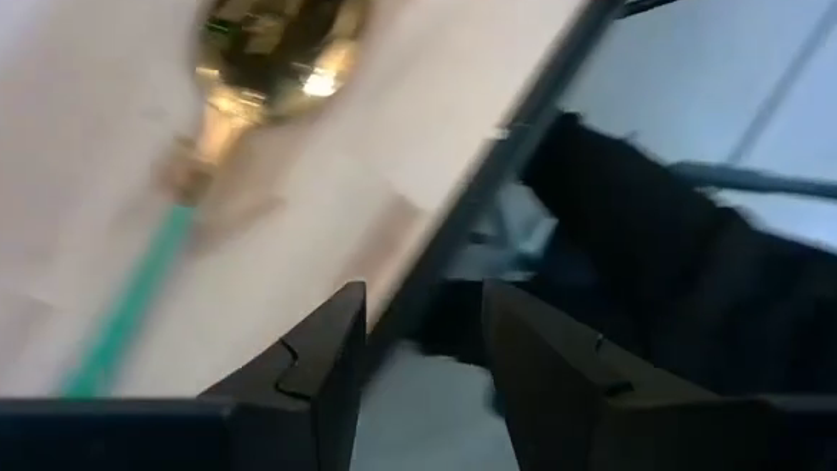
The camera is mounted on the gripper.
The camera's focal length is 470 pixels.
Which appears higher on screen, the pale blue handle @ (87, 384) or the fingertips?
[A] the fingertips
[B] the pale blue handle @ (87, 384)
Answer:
A
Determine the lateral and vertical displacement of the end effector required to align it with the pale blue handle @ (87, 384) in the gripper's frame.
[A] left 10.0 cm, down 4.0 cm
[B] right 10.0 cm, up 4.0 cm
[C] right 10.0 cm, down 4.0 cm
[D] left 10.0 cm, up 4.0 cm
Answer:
A
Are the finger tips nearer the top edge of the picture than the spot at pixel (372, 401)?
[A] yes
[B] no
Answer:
A
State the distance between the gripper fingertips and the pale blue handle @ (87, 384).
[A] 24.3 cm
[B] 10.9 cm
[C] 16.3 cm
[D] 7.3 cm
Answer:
B
